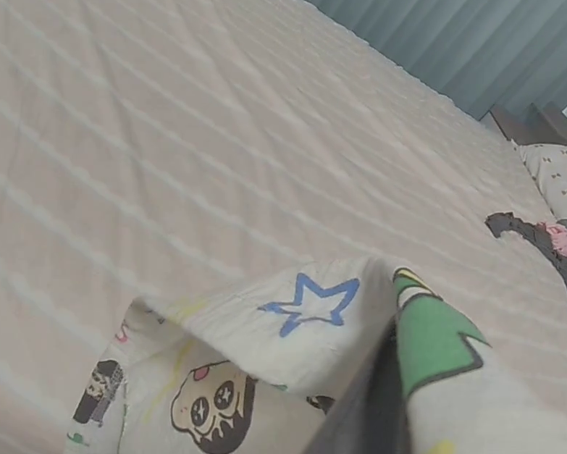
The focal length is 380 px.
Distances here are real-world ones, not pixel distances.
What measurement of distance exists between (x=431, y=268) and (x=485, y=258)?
20.9 cm

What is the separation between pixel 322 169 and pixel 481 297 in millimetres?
403

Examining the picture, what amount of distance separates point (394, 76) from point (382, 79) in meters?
0.12

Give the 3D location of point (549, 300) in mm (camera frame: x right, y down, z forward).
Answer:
(629, 222, 791)

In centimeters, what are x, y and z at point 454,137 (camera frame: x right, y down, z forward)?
(57.7, -29.6, 117.5)

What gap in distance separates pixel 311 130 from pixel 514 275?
1.919ft

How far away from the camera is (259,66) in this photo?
2.720 feet

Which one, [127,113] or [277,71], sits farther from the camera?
[277,71]

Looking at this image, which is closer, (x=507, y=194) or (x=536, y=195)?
(x=507, y=194)

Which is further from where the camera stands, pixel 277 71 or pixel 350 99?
pixel 350 99

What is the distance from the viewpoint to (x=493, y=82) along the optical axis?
161.3cm

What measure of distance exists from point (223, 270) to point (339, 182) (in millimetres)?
314

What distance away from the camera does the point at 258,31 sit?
93.1cm

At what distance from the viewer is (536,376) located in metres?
0.60

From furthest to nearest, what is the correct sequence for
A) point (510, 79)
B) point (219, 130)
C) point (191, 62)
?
point (510, 79), point (191, 62), point (219, 130)

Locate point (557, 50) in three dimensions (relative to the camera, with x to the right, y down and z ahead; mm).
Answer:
(1361, -860, 1401)

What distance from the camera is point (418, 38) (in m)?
1.53

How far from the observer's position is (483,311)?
65.9 cm

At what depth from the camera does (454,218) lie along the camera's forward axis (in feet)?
2.71

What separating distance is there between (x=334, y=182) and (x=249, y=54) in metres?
0.38

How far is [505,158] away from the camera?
1284 millimetres

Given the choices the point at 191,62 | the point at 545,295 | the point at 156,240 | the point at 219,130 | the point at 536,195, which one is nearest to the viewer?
the point at 156,240

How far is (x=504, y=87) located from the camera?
1.62 meters
